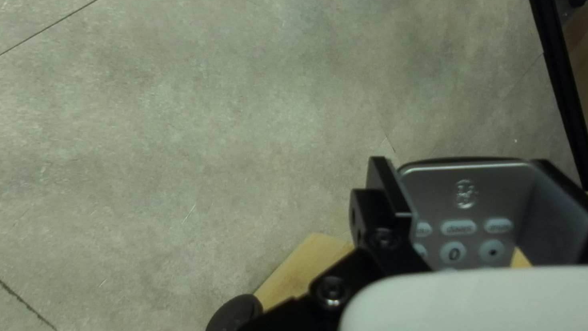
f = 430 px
What's the distance from my viewpoint to the point at column 492, row 86 (inches)? Reply in plain English.
=> Depth: 20.9 inches.
Estimate the distance between the camera and the point at column 26, row 111. Give it in inches. Reply in plain English.
=> The camera is 9.8 inches from the point at column 26, row 111.
What distance separates the point at column 291, row 16 from the point at column 26, row 111 (inches)? Reply in plain English.
=> It comes to 8.2 inches.
